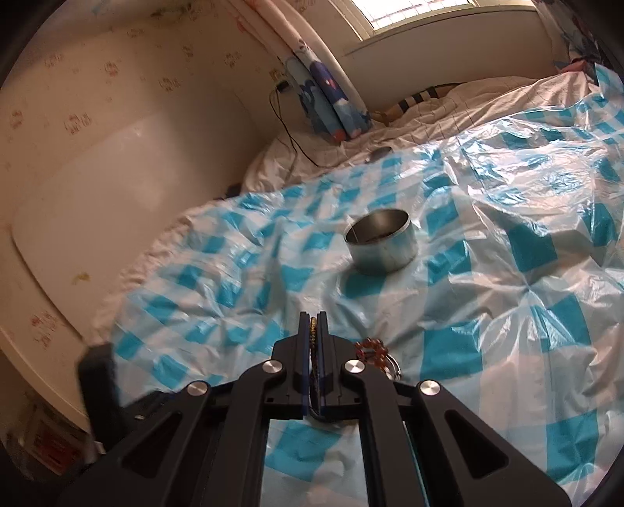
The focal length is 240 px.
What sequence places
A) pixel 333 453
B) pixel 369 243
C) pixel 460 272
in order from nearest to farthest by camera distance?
pixel 333 453 → pixel 460 272 → pixel 369 243

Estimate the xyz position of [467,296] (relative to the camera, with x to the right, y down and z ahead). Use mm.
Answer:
(150, 34, 197)

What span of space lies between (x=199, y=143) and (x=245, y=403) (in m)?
1.17

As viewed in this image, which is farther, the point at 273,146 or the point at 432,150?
the point at 273,146

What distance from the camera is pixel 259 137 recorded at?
1.24 m

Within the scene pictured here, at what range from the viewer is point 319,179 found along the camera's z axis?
782 mm

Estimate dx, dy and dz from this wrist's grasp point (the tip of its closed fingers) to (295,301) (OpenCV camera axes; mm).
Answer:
(-25, 17, 187)

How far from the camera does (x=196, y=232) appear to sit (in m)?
0.59

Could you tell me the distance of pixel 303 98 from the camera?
0.94m

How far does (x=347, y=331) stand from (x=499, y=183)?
0.34m

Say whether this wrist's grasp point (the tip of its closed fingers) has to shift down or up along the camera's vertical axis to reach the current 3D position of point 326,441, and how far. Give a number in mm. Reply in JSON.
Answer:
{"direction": "down", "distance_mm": 115}

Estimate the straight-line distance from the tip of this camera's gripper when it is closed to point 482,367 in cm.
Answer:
13.7

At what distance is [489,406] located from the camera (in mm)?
105

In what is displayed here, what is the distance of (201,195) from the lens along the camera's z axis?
3.000 ft

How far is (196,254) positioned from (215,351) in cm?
28.2

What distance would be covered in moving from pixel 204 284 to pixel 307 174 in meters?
0.59

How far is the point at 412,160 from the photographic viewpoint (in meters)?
0.55

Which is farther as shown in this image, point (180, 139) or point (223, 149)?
point (223, 149)

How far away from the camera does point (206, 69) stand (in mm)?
966

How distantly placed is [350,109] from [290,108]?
397 mm

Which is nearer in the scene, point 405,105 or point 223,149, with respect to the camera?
point 405,105

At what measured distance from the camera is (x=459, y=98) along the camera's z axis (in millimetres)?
630

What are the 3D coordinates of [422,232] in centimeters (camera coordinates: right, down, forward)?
(16.6, -4.5, 33.7)

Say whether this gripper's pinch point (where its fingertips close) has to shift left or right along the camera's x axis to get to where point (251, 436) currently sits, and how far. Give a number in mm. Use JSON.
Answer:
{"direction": "left", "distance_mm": 17}

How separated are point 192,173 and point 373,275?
91.8 cm

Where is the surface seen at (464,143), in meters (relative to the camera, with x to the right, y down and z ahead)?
(0.376, -0.294, 0.455)

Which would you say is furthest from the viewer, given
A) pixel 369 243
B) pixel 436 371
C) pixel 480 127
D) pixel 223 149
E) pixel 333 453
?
pixel 223 149
